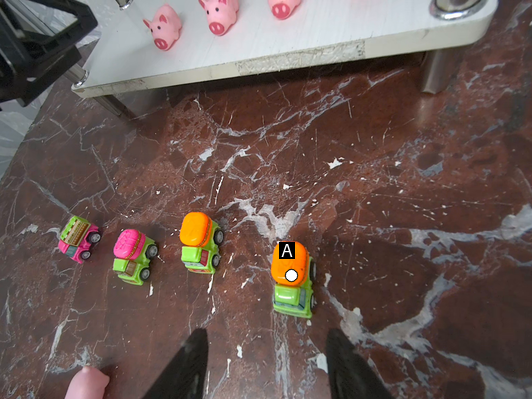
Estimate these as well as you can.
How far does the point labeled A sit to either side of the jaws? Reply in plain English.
Roughly 0.8 inches right.
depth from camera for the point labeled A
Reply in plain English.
Approximately 6.4 inches.
